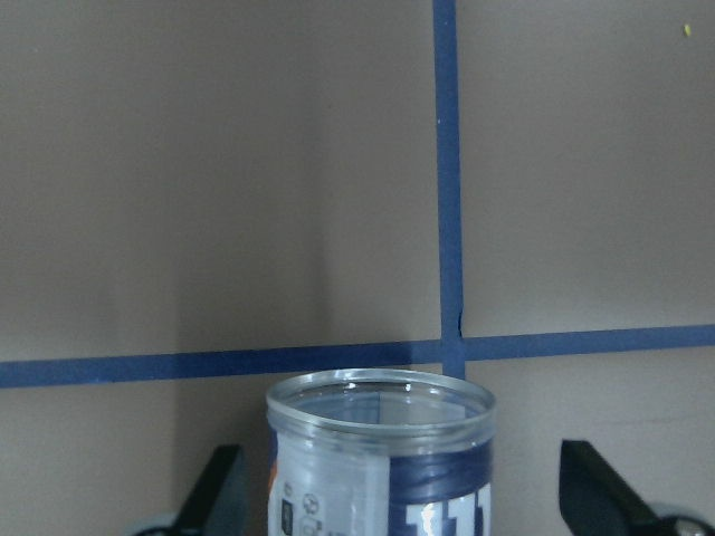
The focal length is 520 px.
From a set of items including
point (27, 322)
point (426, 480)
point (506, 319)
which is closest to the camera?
point (426, 480)

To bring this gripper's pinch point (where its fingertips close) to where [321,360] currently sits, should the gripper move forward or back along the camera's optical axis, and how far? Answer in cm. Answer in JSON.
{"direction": "forward", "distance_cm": 5.1}

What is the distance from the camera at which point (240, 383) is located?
20.4cm

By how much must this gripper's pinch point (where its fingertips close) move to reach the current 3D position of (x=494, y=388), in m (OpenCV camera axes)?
(0.045, -0.007, 0.063)

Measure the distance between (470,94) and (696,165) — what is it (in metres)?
0.113

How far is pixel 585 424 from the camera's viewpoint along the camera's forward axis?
0.752 ft

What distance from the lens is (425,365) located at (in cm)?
21.7

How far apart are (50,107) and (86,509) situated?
15.2 cm

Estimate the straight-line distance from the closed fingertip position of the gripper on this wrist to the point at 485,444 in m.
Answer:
0.032

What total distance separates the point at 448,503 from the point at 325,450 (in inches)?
1.47

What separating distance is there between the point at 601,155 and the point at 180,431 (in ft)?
0.695

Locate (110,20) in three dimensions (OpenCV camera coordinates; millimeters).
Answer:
(-97, -93, 195)

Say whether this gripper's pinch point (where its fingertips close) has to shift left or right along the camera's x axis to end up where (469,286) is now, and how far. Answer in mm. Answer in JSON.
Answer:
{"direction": "right", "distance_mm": 34}

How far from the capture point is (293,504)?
0.150 m

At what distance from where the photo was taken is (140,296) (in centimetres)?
19.9

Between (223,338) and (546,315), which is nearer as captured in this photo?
(223,338)

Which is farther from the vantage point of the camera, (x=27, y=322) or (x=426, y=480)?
(x=27, y=322)

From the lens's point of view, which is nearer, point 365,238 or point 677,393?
point 365,238

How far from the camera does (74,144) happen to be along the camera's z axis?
19.4 centimetres

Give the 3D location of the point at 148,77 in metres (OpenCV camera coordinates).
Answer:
(-0.083, -0.072, 0.198)

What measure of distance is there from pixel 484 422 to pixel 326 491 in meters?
0.061

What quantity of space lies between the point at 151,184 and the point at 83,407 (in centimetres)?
8.8

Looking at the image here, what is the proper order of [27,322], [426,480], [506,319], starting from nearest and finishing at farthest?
[426,480] → [27,322] → [506,319]

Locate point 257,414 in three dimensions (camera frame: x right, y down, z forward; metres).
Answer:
(-0.042, 0.060, 0.205)

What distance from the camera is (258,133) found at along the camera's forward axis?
205 mm

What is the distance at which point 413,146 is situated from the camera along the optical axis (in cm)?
21.5

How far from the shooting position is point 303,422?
14.7cm
